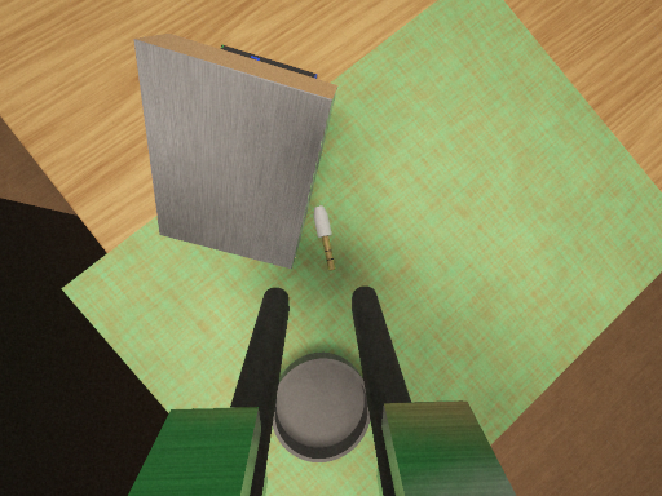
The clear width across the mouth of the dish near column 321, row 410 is 7.4 centimetres.
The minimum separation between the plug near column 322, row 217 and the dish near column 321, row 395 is 7.0 centimetres.
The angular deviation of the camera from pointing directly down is 6 degrees.
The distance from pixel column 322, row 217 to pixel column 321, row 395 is 15.0 centimetres.
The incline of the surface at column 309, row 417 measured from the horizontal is 0 degrees.
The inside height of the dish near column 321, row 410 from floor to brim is 1.5 centimetres.
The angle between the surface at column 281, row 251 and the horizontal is 44 degrees.
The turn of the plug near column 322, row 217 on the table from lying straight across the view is 78 degrees.
